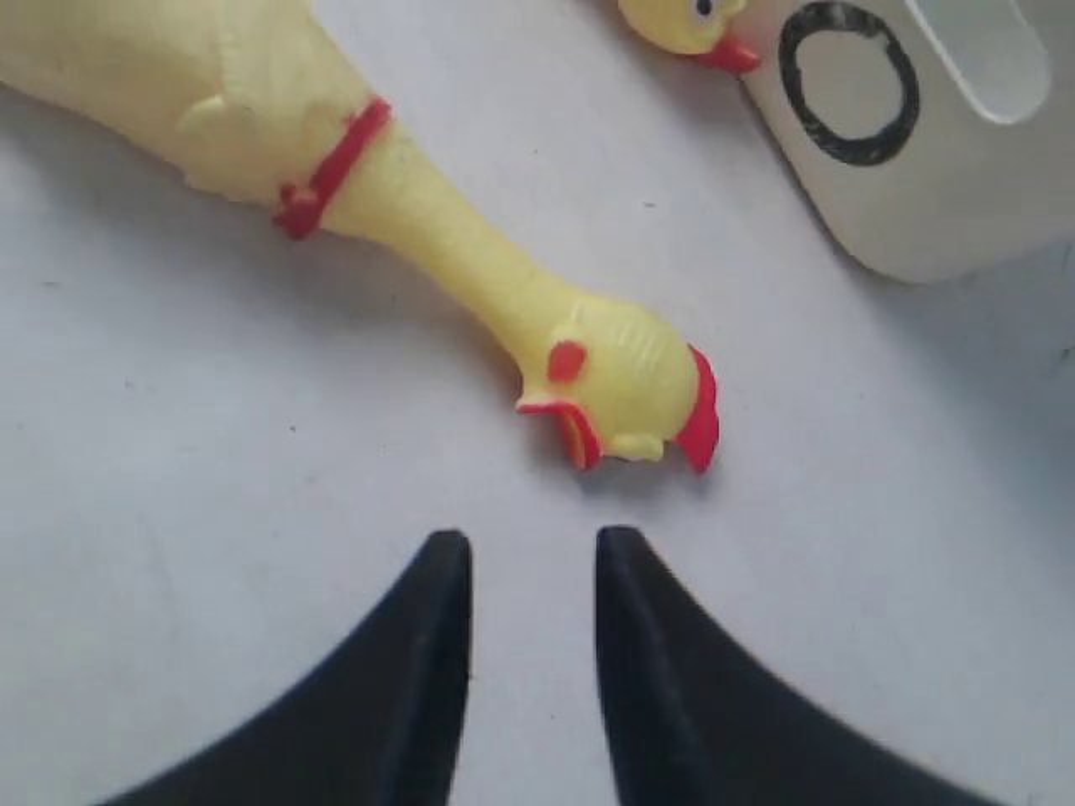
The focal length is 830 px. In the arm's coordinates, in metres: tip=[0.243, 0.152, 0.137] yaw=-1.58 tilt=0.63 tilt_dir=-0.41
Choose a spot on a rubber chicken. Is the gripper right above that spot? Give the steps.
Rubber chicken: pixel (237, 91)
Where the gripper would land: (389, 567)
Gap right in the image ≈ -0.054 m
Gap up in the image ≈ 0.122 m
Image right, in the arm's axes = (cos(yaw), sin(yaw)) = (cos(-1.58), sin(-1.58)) = (-0.009, -1.000)
Image up, in the arm's axes = (-sin(yaw), cos(yaw)) = (1.000, -0.009)
Move = gap right * image right + gap up * image up = -0.054 * (-0.009, -1.000) + 0.122 * (1.000, -0.009) = (0.122, 0.053) m
Target = tip + move = (0.243, 0.152) + (0.122, 0.053) = (0.365, 0.205) m
Distance to move = sqrt(0.122^2 + 0.053^2) = 0.133 m
Lined up (within 0.02 m)? 0.133 >= 0.02, so no
